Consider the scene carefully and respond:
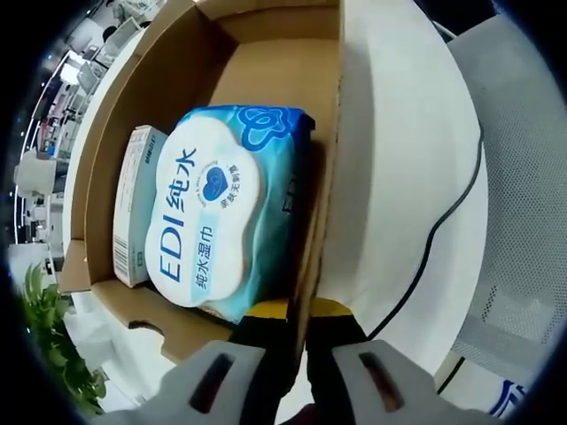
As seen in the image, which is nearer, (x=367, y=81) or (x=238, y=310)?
(x=238, y=310)

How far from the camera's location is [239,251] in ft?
0.26

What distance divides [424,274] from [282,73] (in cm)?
22.0

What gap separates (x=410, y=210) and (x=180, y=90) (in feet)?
0.75

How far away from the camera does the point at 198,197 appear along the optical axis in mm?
82

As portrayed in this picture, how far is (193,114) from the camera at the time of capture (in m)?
0.10

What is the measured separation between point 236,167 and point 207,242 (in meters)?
0.04

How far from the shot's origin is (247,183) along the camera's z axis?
0.08 m

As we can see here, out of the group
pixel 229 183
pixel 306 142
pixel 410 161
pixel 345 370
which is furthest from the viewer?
pixel 410 161

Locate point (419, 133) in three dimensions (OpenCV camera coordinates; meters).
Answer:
(0.108, -0.071, 0.124)

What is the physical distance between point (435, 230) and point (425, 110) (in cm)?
11.1

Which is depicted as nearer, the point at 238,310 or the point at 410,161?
the point at 238,310

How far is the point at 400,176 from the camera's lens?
12.6cm

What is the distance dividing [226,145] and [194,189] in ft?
0.09

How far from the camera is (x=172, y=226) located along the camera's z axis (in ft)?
0.28

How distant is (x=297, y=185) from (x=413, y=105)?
0.14 metres

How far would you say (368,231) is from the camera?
12.9cm

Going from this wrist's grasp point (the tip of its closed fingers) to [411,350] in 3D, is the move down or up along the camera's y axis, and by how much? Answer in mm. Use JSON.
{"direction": "down", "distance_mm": 77}

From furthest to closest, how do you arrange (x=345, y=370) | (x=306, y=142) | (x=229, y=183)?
(x=306, y=142) > (x=229, y=183) > (x=345, y=370)

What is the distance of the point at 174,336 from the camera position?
0.221 ft

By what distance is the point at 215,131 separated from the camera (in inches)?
3.25

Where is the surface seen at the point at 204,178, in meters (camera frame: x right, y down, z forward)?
(-0.044, -0.018, 0.082)

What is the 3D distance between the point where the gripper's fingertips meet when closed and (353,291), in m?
0.05

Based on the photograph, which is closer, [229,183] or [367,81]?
[229,183]

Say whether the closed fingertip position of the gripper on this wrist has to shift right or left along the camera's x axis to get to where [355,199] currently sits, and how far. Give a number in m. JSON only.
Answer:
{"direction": "right", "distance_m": 0.047}

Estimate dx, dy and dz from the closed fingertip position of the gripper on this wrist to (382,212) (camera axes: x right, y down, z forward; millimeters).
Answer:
(67, -53, 3)

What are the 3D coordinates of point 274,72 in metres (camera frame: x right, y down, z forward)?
(-0.020, -0.140, 0.143)
